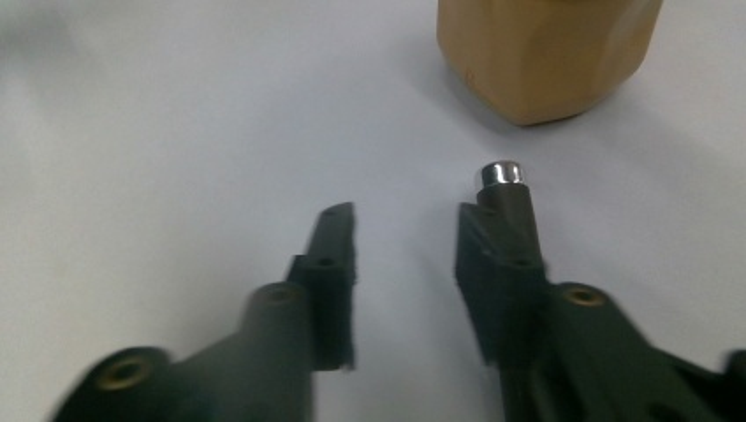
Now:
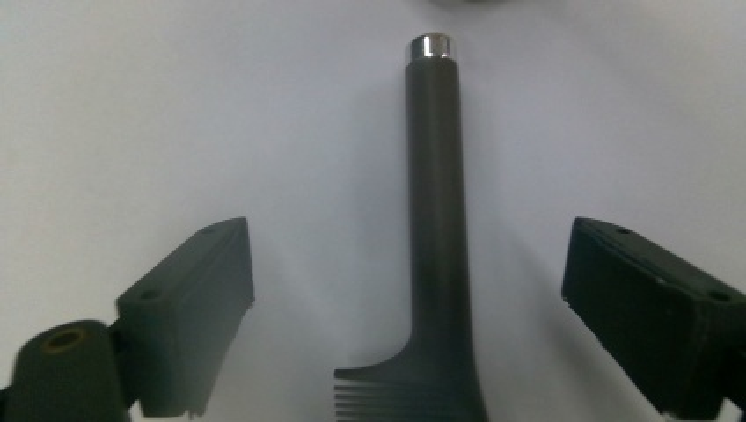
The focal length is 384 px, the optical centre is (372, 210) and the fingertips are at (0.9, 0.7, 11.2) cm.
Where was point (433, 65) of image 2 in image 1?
[507, 190]
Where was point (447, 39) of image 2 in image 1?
[517, 167]
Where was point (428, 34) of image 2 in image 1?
[498, 162]
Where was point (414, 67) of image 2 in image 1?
[488, 192]
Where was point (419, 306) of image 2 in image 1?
out of view
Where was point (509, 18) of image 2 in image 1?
[568, 147]
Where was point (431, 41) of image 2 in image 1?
[503, 169]
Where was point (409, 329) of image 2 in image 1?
out of view
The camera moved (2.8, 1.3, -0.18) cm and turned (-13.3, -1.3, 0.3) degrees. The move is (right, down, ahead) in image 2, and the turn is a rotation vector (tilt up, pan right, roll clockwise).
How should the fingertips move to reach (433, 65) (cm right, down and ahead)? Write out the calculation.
In image 1: (507, 190)
Lens distortion: small
Without the rotation = (507, 190) rotated by (13.3, 1.3, -0.3) degrees = (522, 96)
Parallax in x = 522 - 433 = 89 px
Pixels from centre = 522 - 372 = 150 px
Depth = (focal length · move right - pixels from centre · move ahead) / parallax = (384 · 2.8 - 150 · (-0.18)) / 89 = (1075.2 - (-27)) / 89 = 1102.2 / 89 = 12.4 cm
Right of the camera = (x - centre x) · depth / focal length = (433 - 372) · 12.4 / 384 = 2.0 cm
Down from the camera = (y - centre y) · depth / focal length = (65 - 210) · 12.4 / 384 = -4.7 cm
From the fingertips = (right, down, depth) - fingertips = (2.0, -4.7, 12.4) - (0.9, 0.7, 11.2) = (1.1, -5.4, 1.2) cm
Would closing now pinch that exact spot? no
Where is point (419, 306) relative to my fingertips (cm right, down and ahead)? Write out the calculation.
In image 1: out of view, so can't triangulate
Estimated depth ≈ 10.0 cm
Right of the camera = (x - centre x) · depth / focal length = (419 - 372) · 10.0 / 384 = 1.2 cm
Down from the camera = (y - centre y) · depth / focal length = (306 - 210) · 10.0 / 384 = 2.5 cm
From the fingertips = (right, down, depth) - fingertips = (1.2, 2.5, 10.0) - (0.9, 0.7, 11.2) = (0.3, 1.8, -1.2) cm
Would closing now pinch that exact spot? maybe
